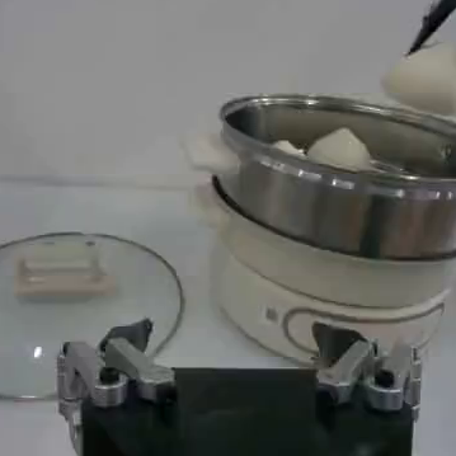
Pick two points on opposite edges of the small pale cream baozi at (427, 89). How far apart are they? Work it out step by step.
Real size: about 5.2 cm
Endpoints: (416, 52), (434, 112)
Apparent size = sqrt((434 - 416)^2 + (112 - 52)^2) = 63 px
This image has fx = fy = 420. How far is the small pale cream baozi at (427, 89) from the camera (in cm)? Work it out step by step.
Distance = focal length * real size / apparent size = 420 * 5.2 / 63 = 34.7 cm
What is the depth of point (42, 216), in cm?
66.4
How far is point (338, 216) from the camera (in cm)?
33.3
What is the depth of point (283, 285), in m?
0.401
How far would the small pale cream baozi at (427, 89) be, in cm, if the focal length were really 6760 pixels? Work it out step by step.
Distance = focal length * real size / apparent size = 6760 * 5.2 / 63 = 558.0 cm
